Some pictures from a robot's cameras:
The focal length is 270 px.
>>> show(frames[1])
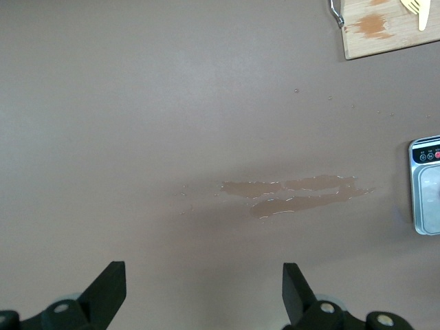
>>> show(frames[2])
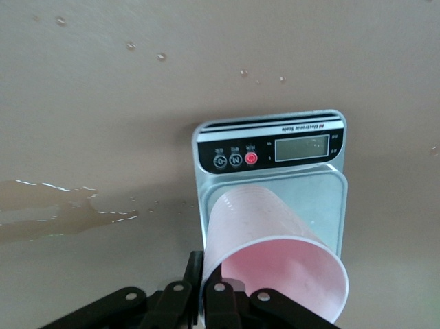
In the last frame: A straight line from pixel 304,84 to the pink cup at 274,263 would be 16.9 cm long.
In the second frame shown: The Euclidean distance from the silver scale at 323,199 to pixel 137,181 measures 18.4 cm.
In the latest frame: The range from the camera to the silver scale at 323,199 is 25.9 cm.
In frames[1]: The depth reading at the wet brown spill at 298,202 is 56.4 cm.
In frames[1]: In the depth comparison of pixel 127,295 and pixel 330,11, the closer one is pixel 330,11.
